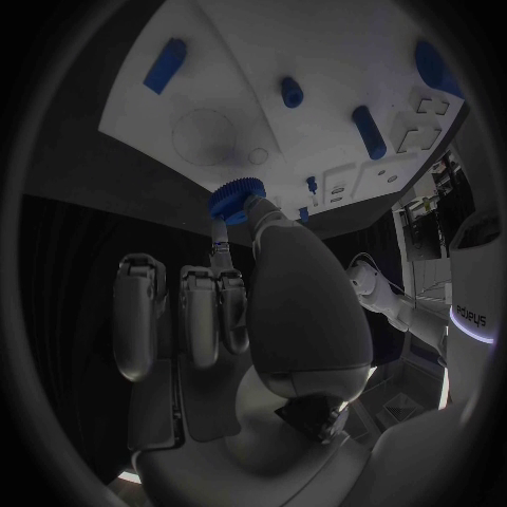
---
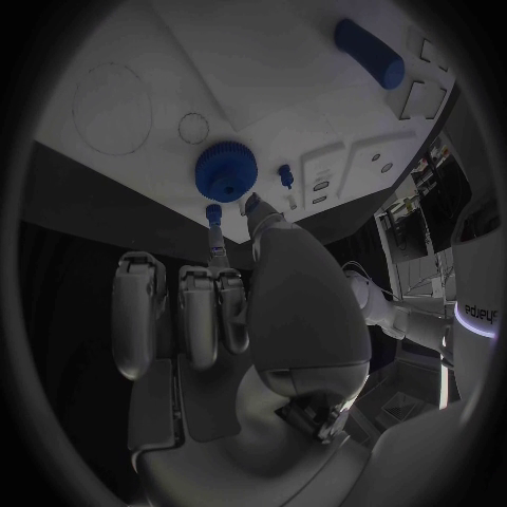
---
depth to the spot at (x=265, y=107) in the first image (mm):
83
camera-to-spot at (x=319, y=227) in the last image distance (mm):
380
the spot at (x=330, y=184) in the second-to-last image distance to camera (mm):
204
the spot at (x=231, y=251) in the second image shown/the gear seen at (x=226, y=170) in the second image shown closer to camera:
gear seen at (x=226, y=170) in the second image shown
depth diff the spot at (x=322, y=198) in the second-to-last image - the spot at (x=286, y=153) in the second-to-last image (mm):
139
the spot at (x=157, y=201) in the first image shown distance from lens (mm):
195
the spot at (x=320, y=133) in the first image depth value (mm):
105
